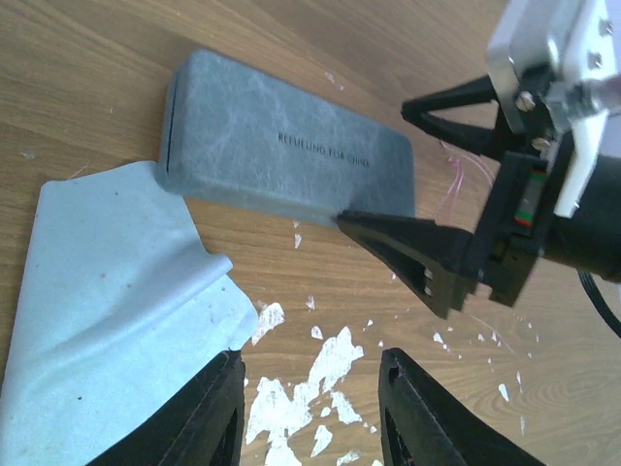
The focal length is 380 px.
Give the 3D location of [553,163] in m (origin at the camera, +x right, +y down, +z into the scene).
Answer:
(0.109, -0.033, 0.168)

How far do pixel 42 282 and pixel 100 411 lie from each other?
0.191 feet

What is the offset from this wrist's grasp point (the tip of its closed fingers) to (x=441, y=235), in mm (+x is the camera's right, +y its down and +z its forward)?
(59, -35, 75)

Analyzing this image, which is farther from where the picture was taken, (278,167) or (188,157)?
(278,167)

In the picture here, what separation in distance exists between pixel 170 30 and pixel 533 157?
195 millimetres

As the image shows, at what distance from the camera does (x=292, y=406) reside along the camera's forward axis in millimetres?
217

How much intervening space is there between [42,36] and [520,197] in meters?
0.222

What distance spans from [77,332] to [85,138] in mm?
85

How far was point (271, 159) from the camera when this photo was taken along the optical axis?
7.43 inches

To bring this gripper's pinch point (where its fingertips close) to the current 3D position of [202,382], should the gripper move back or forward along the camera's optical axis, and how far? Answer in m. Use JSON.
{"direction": "back", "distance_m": 0.020}

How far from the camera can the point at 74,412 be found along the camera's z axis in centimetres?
15.0

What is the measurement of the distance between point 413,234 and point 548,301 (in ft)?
1.204

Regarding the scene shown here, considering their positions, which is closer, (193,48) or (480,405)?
(193,48)

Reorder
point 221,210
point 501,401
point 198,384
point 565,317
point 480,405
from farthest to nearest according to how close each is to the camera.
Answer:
point 565,317
point 501,401
point 480,405
point 221,210
point 198,384

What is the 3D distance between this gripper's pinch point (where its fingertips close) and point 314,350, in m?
0.141

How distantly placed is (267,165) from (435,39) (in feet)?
0.933

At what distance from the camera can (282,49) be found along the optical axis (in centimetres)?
24.9

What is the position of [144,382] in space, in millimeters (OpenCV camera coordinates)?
(-74, 65, 169)

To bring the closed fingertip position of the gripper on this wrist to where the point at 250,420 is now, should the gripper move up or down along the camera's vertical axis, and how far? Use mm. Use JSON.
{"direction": "down", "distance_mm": 63}

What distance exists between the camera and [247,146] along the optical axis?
0.182 m

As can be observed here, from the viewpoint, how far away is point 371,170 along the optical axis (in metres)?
0.233

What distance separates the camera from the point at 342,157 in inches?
8.64

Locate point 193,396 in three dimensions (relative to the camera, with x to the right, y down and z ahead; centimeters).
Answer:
(-2.1, 2.9, 7.0)

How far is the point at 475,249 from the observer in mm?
160

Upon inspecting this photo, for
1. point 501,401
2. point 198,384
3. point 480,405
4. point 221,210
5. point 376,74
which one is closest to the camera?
point 198,384

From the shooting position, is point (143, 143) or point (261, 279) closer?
point (143, 143)

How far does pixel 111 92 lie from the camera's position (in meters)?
0.179
